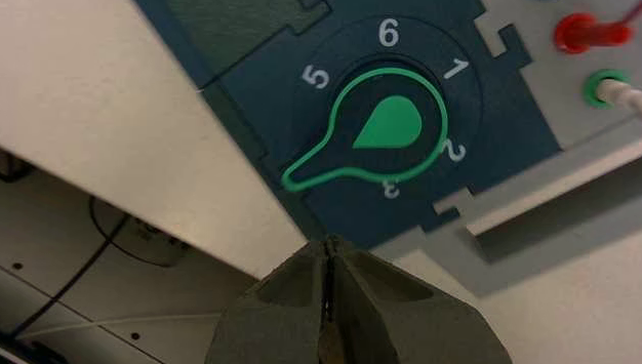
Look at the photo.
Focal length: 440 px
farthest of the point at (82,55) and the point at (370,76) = The point at (82,55)
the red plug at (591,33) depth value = 13.9 cm
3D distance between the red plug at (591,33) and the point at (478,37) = 3.5 cm
